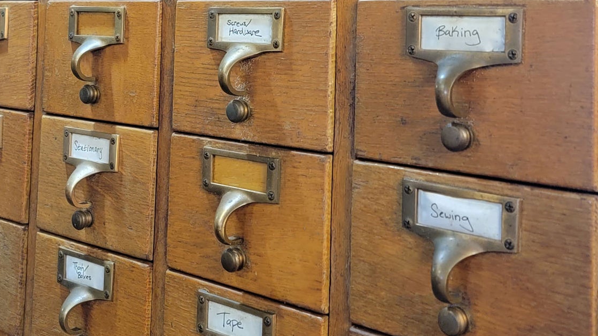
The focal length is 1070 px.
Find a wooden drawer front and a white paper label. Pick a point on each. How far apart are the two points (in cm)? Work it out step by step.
Wooden drawer front: at (485, 99), depth: about 68.0 cm
White paper label: at (460, 214), depth: about 68.5 cm
Offset in the image plane: about 7.6 cm
Depth offset = 68.5 - 68.0 = 0.5 cm
Total distance = sqrt(offset in the image plane^2 + depth offset^2) = sqrt(7.6^2 + 0.5^2) = 7.6 cm
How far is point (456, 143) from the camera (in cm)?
67.2
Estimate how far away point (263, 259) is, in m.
0.790
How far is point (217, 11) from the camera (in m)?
0.833
